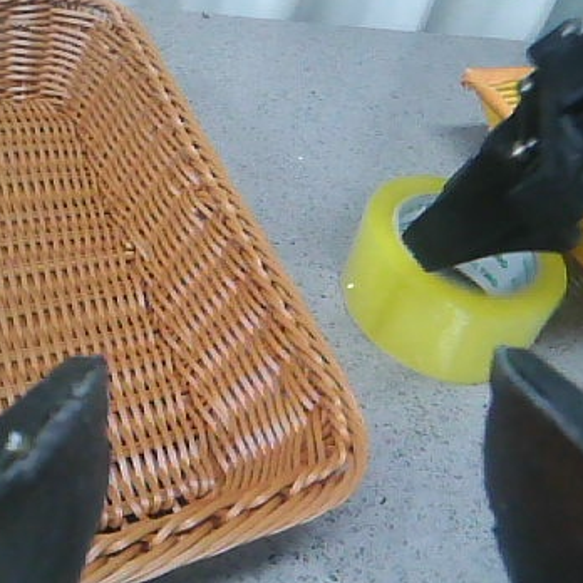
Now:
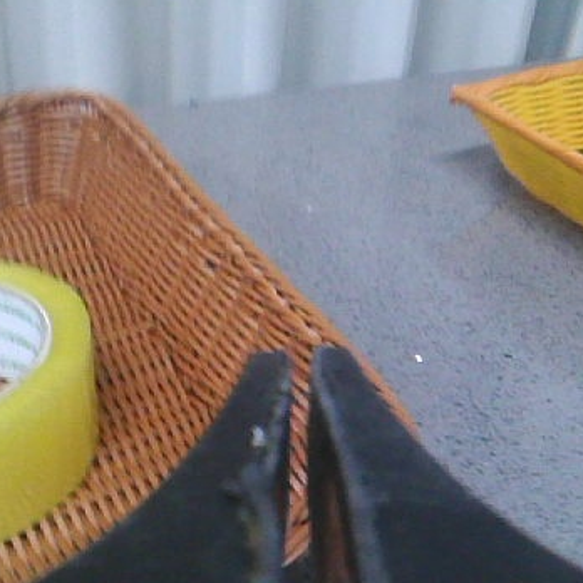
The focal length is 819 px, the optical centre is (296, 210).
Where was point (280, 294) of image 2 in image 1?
[264, 267]
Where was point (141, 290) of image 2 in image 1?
[126, 218]
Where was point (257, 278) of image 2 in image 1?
[244, 245]
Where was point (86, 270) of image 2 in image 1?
[73, 182]
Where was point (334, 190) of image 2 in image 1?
[327, 143]
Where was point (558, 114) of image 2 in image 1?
hidden
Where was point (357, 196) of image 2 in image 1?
[349, 155]
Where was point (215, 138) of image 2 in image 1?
[220, 58]
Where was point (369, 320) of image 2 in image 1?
[336, 290]
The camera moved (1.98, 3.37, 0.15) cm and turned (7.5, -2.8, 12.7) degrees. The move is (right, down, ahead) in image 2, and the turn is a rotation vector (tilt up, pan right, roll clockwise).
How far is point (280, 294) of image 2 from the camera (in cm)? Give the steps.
In image 1: (264, 267)
Lens distortion: small
With the camera's turn undone = (264, 267) rotated by (-7.5, 2.8, -12.7) degrees = (329, 377)
Disparity in y = 377 - 294 = 83 px
Pixels from centre = 377 - 210 = 167 px
Depth = (focal length × move down - pixels from centre × move ahead) / disparity = (819 × 3.37 - 167 × 0.15) / 83 = (2760.03 - 25.05) / 83 = 2734.98 / 83 = 33.0 cm
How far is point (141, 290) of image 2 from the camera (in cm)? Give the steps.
In image 1: (126, 218)
Lens distortion: small
With the camera's turn undone = (126, 218) rotated by (-7.5, 2.8, -12.7) degrees = (183, 358)
Disparity in y = 358 - 290 = 68 px
Pixels from centre = 358 - 210 = 148 px
Depth = (focal length × move down - pixels from centre × move ahead) / disparity = (819 × 3.37 - 148 × 0.15) / 68 = (2760.03 - 22.2) / 68 = 2737.83 / 68 = 40.3 cm
